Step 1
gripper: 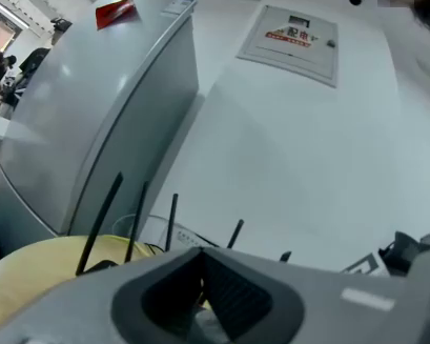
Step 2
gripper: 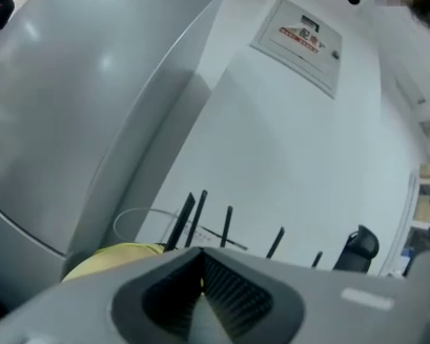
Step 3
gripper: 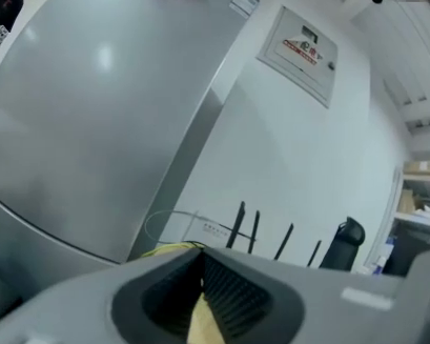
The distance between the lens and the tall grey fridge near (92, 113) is 232 mm.
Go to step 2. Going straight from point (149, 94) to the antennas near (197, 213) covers 247 mm.
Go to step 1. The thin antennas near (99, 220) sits 199 mm from the camera.
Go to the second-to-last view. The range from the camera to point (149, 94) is 278 mm.
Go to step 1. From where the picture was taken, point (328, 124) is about 535 mm away.
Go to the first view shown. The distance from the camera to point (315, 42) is 598 mm.
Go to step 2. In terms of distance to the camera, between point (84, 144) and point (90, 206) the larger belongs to point (90, 206).
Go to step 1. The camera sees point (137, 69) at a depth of 321 mm.
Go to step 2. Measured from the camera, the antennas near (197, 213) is 251 mm away.
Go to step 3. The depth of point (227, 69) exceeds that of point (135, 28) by 405 mm.
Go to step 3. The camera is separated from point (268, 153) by 673 mm.
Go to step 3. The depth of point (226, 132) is 636 mm.
